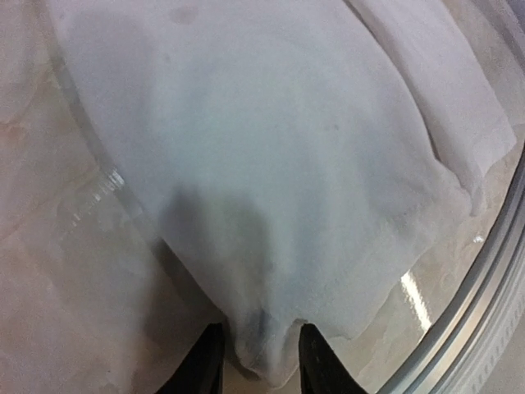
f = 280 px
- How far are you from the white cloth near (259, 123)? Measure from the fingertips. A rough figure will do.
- Distance is 0.08m.
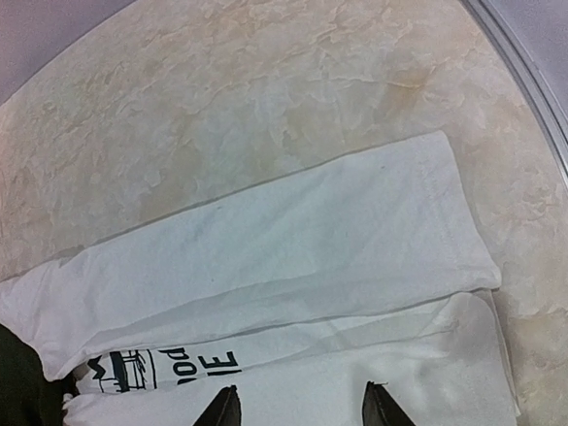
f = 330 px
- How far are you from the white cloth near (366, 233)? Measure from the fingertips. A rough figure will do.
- Distance is 0.14m.
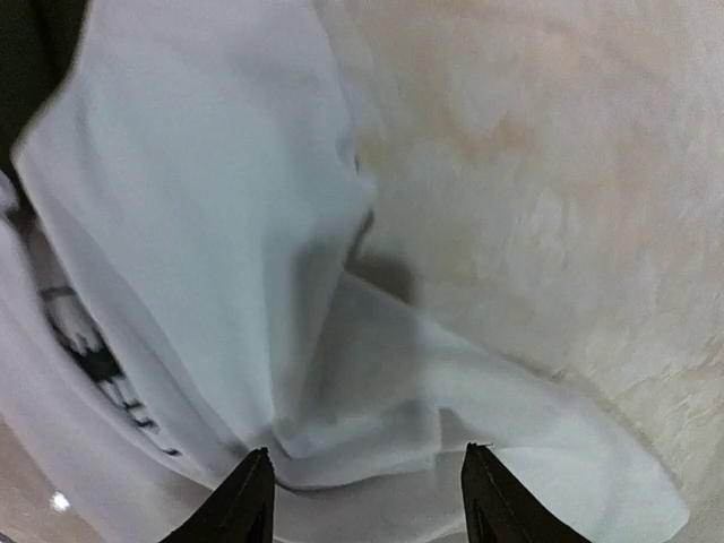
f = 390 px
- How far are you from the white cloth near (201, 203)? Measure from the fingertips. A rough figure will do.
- Distance is 0.10m.
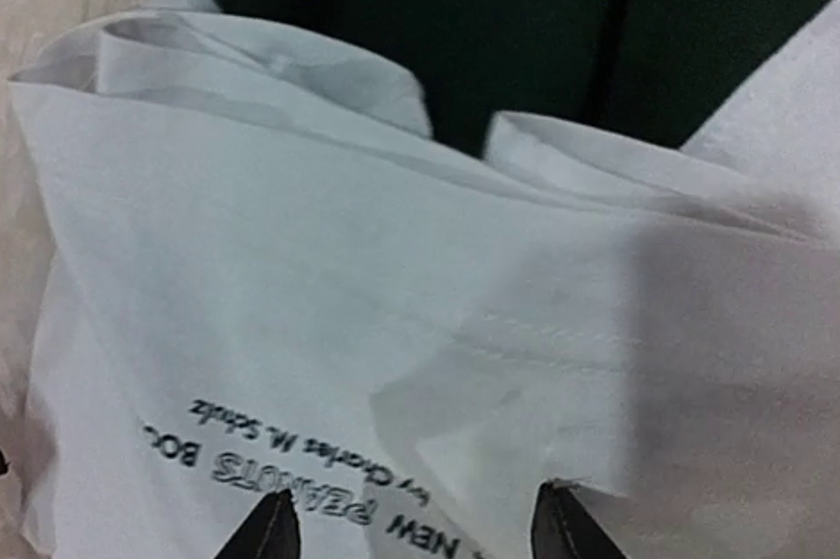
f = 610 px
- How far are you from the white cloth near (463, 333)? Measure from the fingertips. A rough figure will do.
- Distance is 0.03m.
